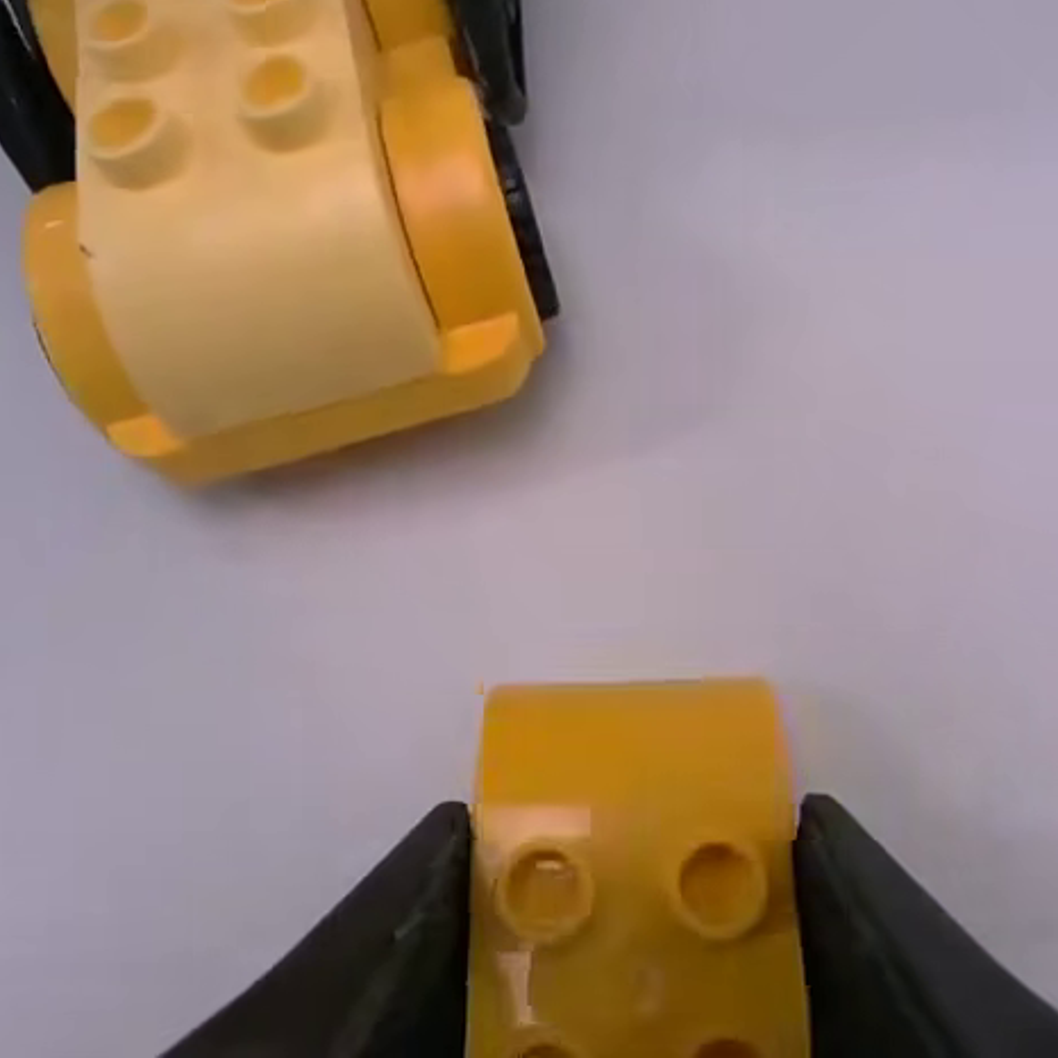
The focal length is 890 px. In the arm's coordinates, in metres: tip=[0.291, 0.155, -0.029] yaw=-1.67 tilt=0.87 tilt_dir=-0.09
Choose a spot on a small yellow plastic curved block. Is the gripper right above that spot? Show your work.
Small yellow plastic curved block: at (636, 931)
Going straight down, the gripper lands at: (638, 850)
Gap right in the picture ≈ 0.000 m
Gap up in the picture ≈ -0.008 m
Picture right, in the arm's axes = (cos(yaw), sin(yaw)) = (cos(-1.67), sin(-1.67)) = (-0.099, -0.995)
Picture up, in the arm's axes = (-sin(yaw), cos(yaw)) = (0.995, -0.099)
Move = gap right · picture right + gap up · picture up = 0.000 · (-0.099, -0.995) + (-0.008) · (0.995, -0.099) = (-0.008, 0.001) m
Goal = tip + move = (0.291, 0.155) + (-0.008, 0.001) = (0.283, 0.156) m
Distance to move = √((-0.008)² + 0.001²) = 0.008 m
Lined up (within 0.02 m)? 0.008 < 0.02, so yes
